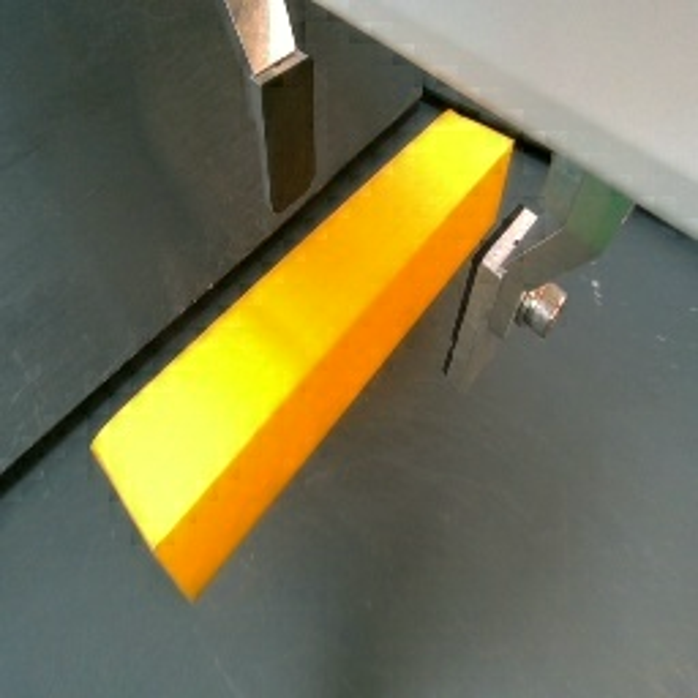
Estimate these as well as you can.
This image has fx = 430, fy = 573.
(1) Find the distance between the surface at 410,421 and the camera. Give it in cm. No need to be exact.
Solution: 17
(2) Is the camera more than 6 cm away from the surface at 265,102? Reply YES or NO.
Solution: YES.
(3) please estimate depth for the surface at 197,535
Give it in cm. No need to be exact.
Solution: 13
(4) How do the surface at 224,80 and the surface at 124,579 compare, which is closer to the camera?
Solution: surface at 124,579
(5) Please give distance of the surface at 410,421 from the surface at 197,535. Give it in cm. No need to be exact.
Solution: 9
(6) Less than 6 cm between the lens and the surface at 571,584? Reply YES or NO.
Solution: NO.
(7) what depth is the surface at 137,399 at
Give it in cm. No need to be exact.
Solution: 14
